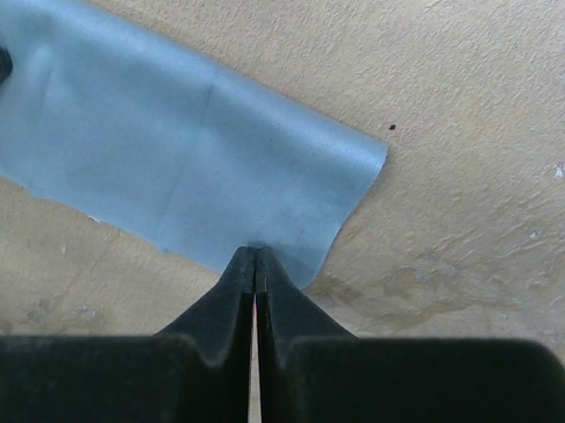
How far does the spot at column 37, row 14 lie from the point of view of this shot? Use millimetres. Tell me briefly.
126 millimetres, roughly.
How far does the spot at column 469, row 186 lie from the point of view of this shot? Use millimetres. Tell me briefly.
134 millimetres, roughly.
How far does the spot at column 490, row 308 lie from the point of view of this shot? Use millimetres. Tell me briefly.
149 millimetres, roughly.
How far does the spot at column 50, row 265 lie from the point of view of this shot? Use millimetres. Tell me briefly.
168 millimetres, roughly.
